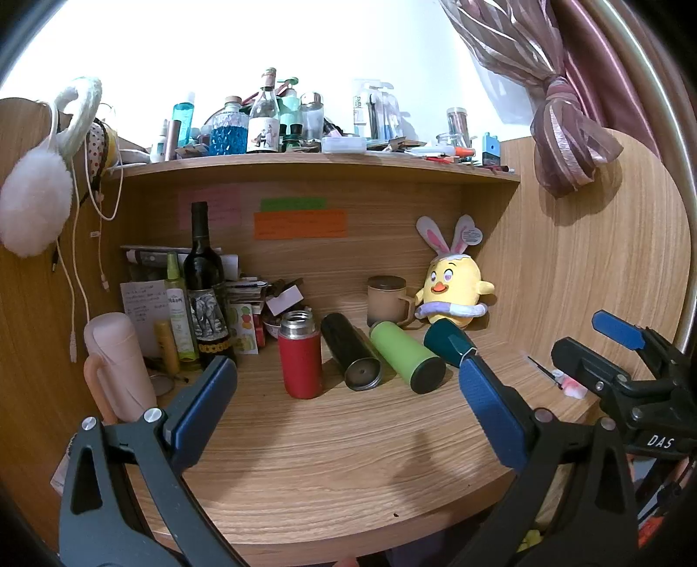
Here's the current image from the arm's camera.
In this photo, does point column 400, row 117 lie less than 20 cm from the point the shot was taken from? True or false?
false
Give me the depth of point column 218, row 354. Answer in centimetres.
The z-distance from the camera to point column 218, row 354 is 40.6 cm.
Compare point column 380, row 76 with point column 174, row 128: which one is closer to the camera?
When point column 380, row 76 and point column 174, row 128 are compared by distance to the camera, the closer is point column 174, row 128.
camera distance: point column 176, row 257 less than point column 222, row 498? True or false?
false
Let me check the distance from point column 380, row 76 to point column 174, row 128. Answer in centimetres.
The vector from point column 380, row 76 to point column 174, row 128 has a length of 52.1 cm.
